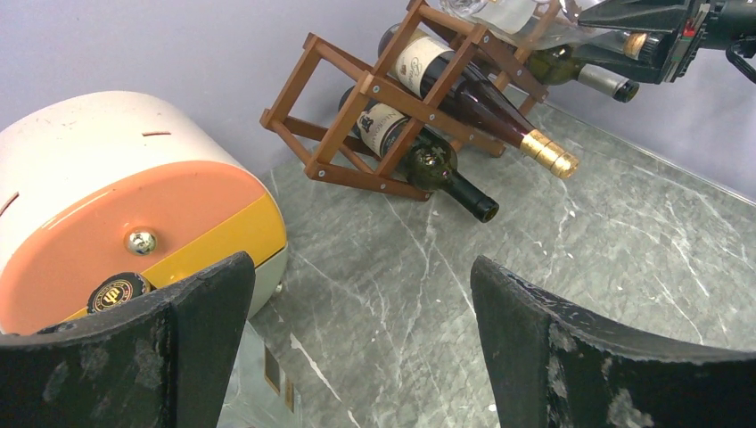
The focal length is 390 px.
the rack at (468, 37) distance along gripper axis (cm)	35.2
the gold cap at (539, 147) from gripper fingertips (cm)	35.4
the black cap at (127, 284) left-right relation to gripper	left
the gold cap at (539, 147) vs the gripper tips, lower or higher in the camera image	higher
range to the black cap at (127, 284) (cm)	18.7
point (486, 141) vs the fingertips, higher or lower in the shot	higher
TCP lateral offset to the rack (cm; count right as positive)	10.7
